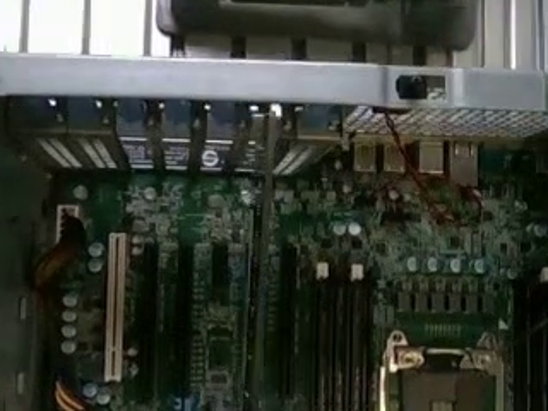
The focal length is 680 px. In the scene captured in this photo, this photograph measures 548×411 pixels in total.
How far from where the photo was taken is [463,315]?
0.425 m

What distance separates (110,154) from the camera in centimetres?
35.4

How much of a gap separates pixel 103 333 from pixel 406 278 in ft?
0.614

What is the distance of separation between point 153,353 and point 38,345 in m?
0.067

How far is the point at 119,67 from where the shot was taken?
0.850 ft

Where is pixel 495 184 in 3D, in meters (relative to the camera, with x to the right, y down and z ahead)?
(0.137, -0.013, 0.439)

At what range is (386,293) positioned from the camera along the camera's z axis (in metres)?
0.420

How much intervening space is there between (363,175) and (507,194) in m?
0.092

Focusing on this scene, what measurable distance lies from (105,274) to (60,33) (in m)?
0.161

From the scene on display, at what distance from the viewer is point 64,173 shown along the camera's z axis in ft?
1.313

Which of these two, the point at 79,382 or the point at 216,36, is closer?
the point at 79,382

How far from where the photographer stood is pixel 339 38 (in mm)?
455

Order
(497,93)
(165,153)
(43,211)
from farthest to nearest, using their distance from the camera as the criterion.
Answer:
(43,211), (165,153), (497,93)

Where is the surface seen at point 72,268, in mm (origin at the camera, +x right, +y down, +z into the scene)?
(-121, 37, 393)

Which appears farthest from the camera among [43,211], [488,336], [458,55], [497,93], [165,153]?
[458,55]

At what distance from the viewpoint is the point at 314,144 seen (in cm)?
32.5

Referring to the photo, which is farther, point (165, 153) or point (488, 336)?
point (488, 336)

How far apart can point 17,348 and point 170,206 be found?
12.9 cm

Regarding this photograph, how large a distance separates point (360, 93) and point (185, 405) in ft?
0.724

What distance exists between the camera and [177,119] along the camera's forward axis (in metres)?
0.298

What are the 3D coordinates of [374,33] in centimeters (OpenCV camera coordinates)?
(6.4, -11.2, 45.6)

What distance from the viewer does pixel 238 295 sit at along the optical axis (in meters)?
0.408

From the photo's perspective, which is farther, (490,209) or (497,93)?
(490,209)
